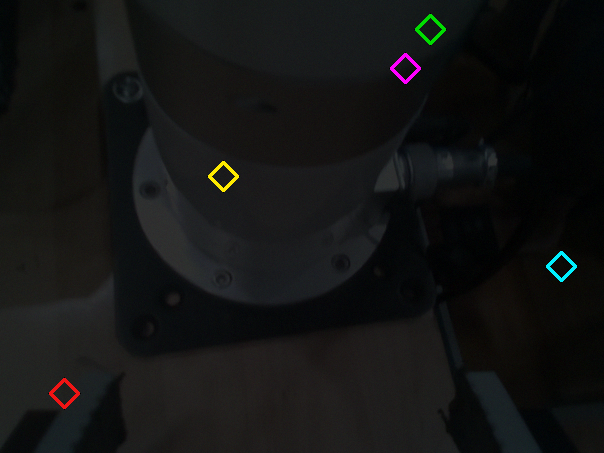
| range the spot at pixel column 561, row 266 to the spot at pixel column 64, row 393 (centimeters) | 110 |
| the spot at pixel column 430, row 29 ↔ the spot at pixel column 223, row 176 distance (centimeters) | 8 |
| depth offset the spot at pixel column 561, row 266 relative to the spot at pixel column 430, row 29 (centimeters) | 103 |
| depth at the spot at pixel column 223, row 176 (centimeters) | 18 |
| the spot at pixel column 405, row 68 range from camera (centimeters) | 14 |
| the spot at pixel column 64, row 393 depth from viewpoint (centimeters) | 25 |
